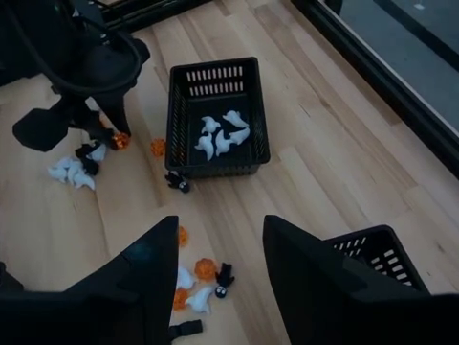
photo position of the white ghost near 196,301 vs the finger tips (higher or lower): lower
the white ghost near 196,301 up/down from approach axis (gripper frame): down by 0.17 metres
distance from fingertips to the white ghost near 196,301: 0.23 metres
